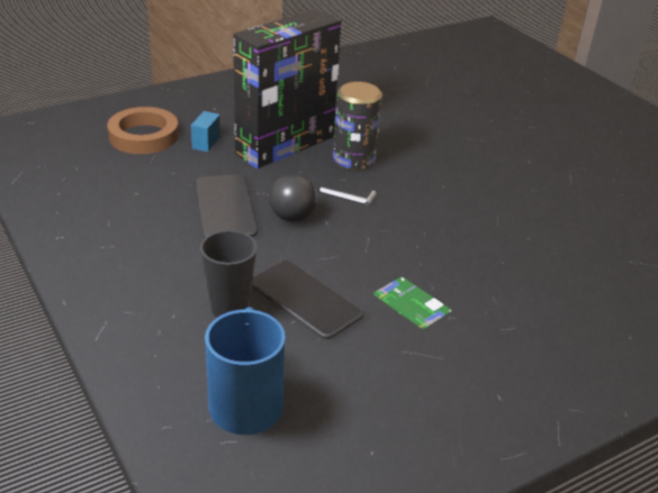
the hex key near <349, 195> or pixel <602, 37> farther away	Pixel <602, 37>.
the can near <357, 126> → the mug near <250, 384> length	54 centimetres.
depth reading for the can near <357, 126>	125 centimetres.
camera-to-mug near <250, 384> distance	83 centimetres.
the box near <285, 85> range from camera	125 centimetres.
